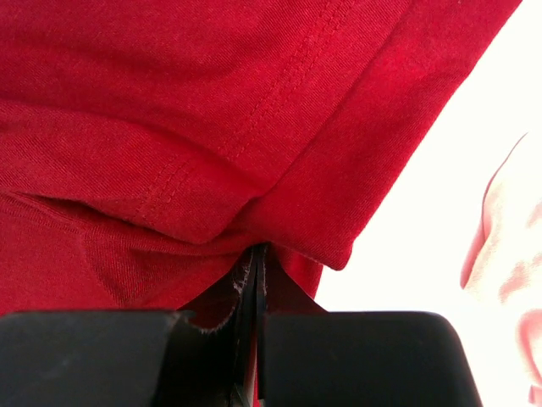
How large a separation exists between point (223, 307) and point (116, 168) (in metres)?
0.07

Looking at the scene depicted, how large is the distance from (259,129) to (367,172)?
4.6cm

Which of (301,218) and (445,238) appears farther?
(445,238)

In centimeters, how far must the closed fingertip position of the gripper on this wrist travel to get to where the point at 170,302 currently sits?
4.8

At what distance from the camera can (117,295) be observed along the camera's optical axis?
14.4 centimetres

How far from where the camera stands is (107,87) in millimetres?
118

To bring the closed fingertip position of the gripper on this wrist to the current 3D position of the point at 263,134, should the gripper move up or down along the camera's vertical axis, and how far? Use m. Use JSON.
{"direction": "up", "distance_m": 0.046}

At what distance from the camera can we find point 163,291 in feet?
0.49

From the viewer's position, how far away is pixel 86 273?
0.14 meters

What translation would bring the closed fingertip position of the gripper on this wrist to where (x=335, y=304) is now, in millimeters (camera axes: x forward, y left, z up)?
(18, -37, -30)

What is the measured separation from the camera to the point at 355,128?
13.0cm

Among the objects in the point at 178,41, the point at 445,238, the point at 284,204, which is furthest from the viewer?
the point at 445,238

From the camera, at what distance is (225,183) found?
12.6 cm

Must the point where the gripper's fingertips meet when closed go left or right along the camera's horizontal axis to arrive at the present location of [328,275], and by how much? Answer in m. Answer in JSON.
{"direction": "right", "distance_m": 0.032}

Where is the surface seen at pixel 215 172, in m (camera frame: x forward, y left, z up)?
(0.126, 0.022, 0.013)

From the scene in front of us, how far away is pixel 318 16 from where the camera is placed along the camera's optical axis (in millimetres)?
115

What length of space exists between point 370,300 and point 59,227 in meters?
0.15

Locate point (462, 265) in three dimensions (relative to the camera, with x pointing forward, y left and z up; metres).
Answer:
(0.170, -0.098, -0.031)

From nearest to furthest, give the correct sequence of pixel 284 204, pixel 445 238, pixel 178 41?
pixel 178 41 → pixel 284 204 → pixel 445 238

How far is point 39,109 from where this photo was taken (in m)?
0.12

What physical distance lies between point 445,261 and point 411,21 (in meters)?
0.12

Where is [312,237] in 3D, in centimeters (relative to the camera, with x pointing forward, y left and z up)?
(13.8, -1.6, -1.3)

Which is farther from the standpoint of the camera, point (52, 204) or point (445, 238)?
point (445, 238)

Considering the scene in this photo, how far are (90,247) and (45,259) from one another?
0.03 meters

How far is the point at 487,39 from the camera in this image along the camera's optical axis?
0.12 m

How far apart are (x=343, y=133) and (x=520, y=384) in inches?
7.92

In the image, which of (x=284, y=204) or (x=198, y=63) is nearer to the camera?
(x=198, y=63)
